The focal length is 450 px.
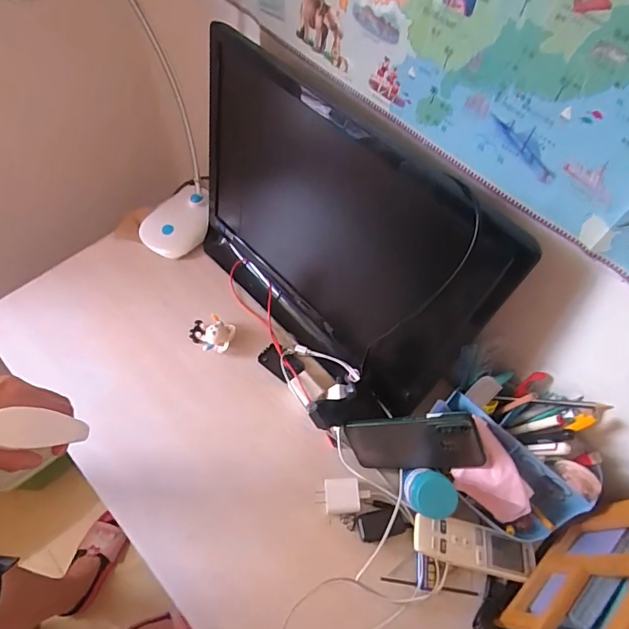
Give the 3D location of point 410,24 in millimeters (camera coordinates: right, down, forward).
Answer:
(81, -245, 388)

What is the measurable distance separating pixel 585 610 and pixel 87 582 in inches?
40.81

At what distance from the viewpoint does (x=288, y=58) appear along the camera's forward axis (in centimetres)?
49.2

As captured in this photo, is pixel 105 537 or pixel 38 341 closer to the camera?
pixel 38 341

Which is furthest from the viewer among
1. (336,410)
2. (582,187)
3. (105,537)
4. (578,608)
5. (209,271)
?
(105,537)

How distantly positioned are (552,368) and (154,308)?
1.799ft

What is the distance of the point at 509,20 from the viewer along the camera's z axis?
0.326 metres

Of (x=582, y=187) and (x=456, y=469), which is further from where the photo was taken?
(x=456, y=469)

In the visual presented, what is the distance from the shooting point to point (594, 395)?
482 millimetres

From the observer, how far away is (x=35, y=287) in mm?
695

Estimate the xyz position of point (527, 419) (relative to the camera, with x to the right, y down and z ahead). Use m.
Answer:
(0.264, 0.131, 0.552)

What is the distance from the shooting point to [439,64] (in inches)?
15.04

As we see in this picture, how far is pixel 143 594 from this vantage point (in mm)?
1214

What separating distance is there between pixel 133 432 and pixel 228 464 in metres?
0.141

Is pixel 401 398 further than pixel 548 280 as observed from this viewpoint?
Yes

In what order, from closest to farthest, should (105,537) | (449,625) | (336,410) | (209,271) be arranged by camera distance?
(449,625)
(336,410)
(209,271)
(105,537)

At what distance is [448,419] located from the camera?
19.79 inches

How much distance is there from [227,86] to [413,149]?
0.845 ft

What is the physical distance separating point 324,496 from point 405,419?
0.148 m

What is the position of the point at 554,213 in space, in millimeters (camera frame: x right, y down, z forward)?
(204, -86, 385)

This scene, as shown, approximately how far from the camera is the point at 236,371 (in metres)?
0.659

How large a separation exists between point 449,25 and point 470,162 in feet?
0.362

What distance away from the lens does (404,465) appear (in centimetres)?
56.3
